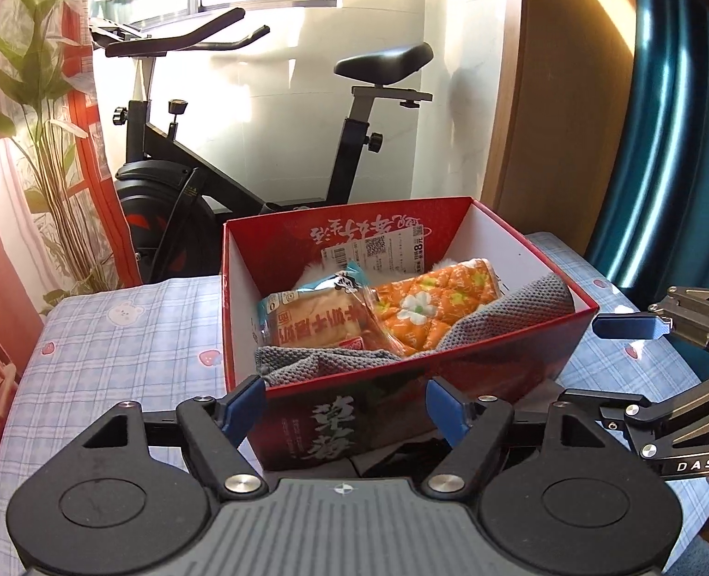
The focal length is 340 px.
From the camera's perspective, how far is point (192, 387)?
325mm

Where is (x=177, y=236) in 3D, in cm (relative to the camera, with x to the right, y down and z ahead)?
(-50.1, -15.0, 87.9)

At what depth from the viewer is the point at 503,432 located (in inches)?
3.09

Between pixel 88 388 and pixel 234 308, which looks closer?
pixel 234 308

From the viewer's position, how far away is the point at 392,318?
12.71 inches

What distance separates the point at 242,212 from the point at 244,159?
0.973 ft

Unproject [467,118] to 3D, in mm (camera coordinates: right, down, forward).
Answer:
(265, -395, 706)

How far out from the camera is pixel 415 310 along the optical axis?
323mm

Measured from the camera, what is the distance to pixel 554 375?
296 mm

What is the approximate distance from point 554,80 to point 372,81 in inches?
16.56

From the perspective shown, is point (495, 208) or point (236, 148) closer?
point (495, 208)

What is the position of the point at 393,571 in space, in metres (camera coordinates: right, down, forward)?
(0.006, 0.041, 0.038)

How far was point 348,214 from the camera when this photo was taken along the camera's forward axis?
379 millimetres

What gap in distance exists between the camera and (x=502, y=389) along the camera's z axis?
267mm

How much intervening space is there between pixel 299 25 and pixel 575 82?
80.9cm

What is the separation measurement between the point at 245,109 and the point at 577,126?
950 millimetres

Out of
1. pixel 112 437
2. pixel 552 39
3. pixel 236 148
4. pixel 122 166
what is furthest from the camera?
pixel 236 148

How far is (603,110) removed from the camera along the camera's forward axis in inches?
19.21

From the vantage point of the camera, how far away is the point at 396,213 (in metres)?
0.40

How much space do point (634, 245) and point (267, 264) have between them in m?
0.79

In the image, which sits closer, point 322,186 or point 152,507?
point 152,507

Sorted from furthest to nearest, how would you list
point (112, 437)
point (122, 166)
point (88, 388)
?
point (122, 166)
point (88, 388)
point (112, 437)

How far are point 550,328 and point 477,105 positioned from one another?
2.004 ft
